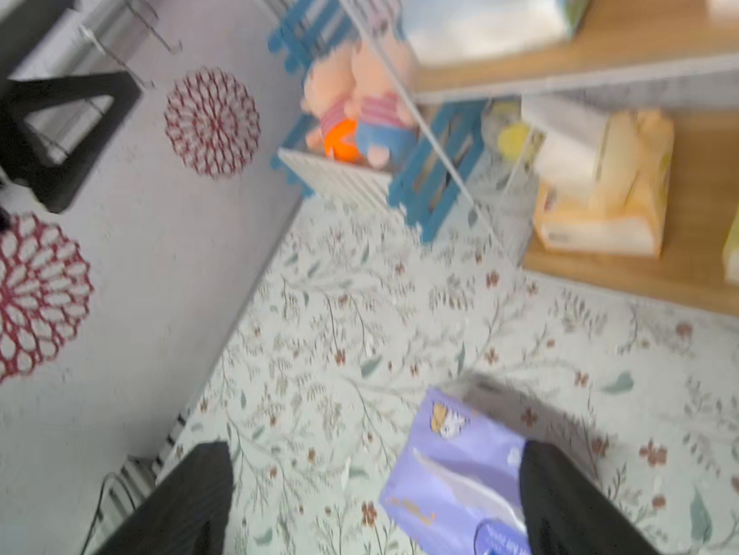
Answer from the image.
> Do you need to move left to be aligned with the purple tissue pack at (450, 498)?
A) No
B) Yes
A) No
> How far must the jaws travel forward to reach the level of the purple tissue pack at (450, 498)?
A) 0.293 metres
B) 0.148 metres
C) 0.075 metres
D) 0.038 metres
B) 0.148 metres
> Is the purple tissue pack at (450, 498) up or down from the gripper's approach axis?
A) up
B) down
B) down
